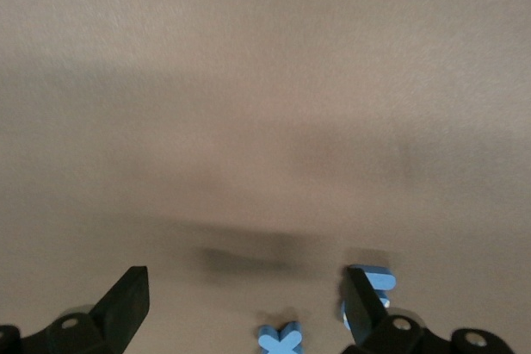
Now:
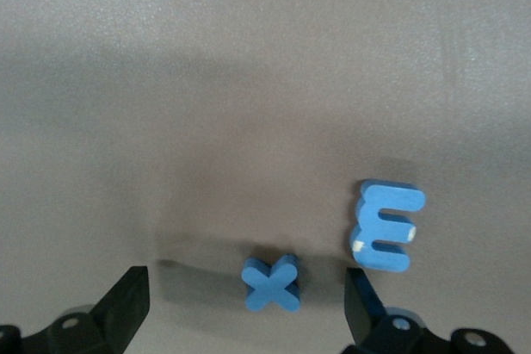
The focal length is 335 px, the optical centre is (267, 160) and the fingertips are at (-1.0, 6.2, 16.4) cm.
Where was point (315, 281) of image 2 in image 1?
[315, 342]
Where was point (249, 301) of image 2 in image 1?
out of view
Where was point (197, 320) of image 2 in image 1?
out of view
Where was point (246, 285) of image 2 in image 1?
[262, 348]
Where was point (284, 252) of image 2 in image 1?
[290, 320]
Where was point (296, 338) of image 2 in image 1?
out of view
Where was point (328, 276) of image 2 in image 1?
[325, 339]
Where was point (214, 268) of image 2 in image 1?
[235, 333]
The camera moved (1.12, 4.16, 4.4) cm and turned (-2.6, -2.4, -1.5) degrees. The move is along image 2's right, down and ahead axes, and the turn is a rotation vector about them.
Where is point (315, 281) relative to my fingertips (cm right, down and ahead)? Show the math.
In image 1: (315, 342)
Lens distortion: small
With the camera's turn undone = (315, 342) rotated by (2.6, 2.4, 1.5) degrees = (324, 325)
Shift in y = 325 - 281 = 44 px
Pixels from centre = 325 - 160 = 165 px
Depth = (focal length · move down - pixels from centre · move ahead) / shift = (335 · 4.16 - 165 · 4.4) / 44 = (1393.6 - 726) / 44 = 667.6 / 44 = 15.2 cm
Right of the camera = (x - centre x) · depth / focal length = (315 - 267) · 15.2 / 335 = 2.2 cm
Down from the camera = (y - centre y) · depth / focal length = (281 - 160) · 15.2 / 335 = 5.5 cm
From the fingertips = (right, down, depth) - fingertips = (2.2, 5.5, 15.2) - (-1.0, 6.2, 16.4) = (3.2, -0.7, -1.2) cm
Would the fingertips close on that exact spot? maybe
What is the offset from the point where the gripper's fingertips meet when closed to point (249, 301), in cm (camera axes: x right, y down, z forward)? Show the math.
In image 1: out of view, so can't triangulate
Depth ≈ 14.5 cm
Right of the camera = (x - centre x) · depth / focal length = (249 - 267) · 14.5 / 335 = -0.8 cm
Down from the camera = (y - centre y) · depth / focal length = (301 - 160) · 14.5 / 335 = 6.1 cm
From the fingertips = (right, down, depth) - fingertips = (-0.8, 6.1, 14.5) - (-1.0, 6.2, 16.4) = (0.2, -0.1, -1.9) cm
Would the fingertips close on that exact spot? yes
